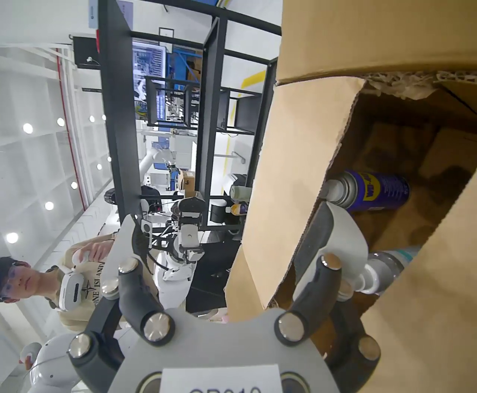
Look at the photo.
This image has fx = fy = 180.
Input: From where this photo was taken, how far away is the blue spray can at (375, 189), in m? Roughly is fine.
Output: Roughly 0.19 m.
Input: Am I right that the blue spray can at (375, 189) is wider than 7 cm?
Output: No
